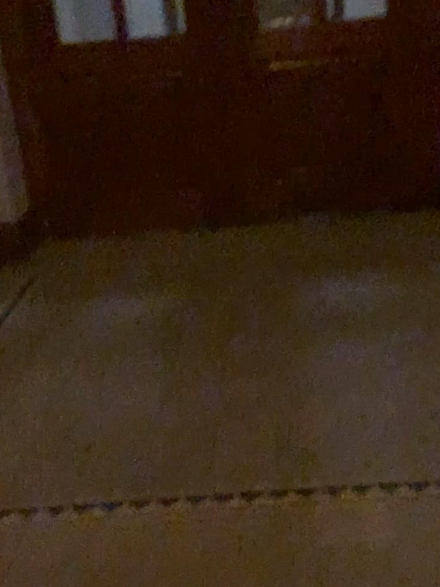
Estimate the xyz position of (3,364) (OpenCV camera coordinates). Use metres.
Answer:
(-0.86, 0.29, 3.89)

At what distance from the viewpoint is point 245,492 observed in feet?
9.05

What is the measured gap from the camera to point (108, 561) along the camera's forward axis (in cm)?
251

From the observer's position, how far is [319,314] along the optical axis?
4.06m

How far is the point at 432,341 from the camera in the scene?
12.0 ft

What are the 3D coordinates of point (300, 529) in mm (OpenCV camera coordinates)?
(215, 629, 2558)

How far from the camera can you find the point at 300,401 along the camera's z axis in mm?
3283

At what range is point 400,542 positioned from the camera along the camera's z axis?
8.03 ft

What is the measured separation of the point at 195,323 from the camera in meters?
4.10

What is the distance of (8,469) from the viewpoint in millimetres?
3037

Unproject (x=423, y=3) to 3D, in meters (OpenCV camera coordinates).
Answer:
(1.05, -1.49, 4.99)

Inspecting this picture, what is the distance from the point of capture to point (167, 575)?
7.96ft
